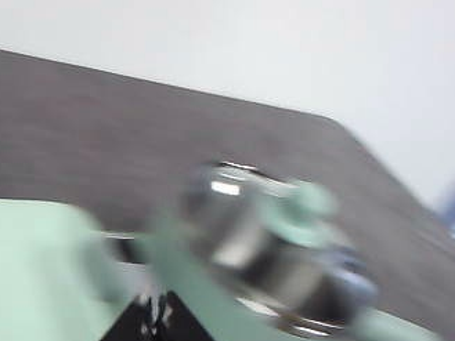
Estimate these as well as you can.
The gap from the gripper tips to the steamer at (284, 253) is around 293 mm.
